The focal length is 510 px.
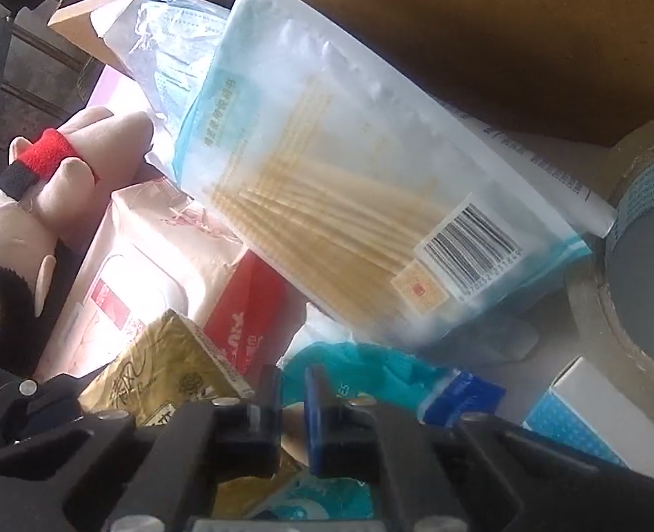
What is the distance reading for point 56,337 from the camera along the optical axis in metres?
0.268

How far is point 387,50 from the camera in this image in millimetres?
186

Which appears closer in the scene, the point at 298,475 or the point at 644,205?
the point at 298,475

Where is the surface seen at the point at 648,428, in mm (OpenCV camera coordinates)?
(85, 43, 113)

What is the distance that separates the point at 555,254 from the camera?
0.141 m

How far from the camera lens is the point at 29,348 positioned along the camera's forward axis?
0.263 m

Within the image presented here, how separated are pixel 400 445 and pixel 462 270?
0.305 ft

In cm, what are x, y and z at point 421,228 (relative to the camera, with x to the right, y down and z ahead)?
(3.0, -1.2, 16.5)

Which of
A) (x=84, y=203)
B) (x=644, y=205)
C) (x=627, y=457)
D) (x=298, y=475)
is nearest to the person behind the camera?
(x=627, y=457)

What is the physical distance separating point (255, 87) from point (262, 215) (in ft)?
0.179

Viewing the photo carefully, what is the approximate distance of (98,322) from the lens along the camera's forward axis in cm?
24.8

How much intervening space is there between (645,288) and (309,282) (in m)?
0.136

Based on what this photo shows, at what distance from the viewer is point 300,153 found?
177 mm

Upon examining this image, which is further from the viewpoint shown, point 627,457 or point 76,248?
point 76,248

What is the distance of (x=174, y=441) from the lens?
7.7 centimetres

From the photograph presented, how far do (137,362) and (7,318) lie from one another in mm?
144

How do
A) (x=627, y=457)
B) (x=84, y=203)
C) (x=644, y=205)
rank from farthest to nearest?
(x=84, y=203) → (x=644, y=205) → (x=627, y=457)

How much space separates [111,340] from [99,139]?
0.463ft

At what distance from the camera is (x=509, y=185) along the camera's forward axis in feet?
0.453

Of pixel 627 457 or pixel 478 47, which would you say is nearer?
pixel 627 457

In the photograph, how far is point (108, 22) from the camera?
203mm

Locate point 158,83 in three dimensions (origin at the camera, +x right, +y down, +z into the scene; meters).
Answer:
(-0.079, -0.086, 0.226)

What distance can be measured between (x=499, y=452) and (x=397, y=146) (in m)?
0.099
